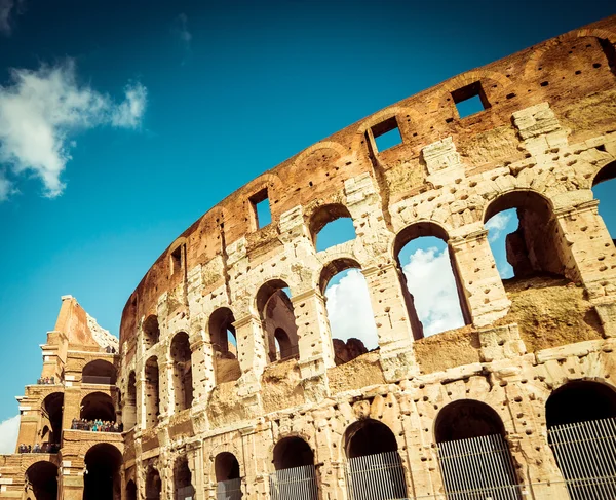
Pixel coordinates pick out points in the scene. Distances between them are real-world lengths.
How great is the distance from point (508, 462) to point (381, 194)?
20.6 feet

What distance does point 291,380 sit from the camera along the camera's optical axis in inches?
428

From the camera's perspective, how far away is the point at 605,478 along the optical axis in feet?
24.0

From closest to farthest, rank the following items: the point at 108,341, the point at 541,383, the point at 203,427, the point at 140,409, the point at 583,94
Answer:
the point at 541,383 → the point at 583,94 → the point at 203,427 → the point at 140,409 → the point at 108,341

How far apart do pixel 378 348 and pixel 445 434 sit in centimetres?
251

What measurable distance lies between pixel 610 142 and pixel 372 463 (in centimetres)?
807

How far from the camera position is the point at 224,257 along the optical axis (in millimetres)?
14016

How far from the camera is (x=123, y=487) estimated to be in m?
15.4

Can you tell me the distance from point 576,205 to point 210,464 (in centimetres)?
1024

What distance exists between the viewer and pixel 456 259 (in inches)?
391

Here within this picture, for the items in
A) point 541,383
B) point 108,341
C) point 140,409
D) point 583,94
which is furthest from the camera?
point 108,341

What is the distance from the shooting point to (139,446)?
48.3ft

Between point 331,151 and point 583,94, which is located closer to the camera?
point 583,94

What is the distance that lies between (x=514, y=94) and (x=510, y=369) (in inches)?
252

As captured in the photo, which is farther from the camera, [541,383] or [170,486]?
[170,486]

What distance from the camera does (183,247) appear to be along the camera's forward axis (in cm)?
1594

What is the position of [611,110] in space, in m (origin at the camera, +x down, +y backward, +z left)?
(-2.92, -9.80, -6.34)

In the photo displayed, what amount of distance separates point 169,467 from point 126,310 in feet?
26.8

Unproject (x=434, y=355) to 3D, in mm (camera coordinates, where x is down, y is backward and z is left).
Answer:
(2099, -9305, -2516)

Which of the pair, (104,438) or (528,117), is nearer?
(528,117)

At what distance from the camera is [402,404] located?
9.19 metres

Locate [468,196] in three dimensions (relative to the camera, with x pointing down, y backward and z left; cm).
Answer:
(-117, -1030, -353)

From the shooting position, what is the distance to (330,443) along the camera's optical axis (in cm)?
977
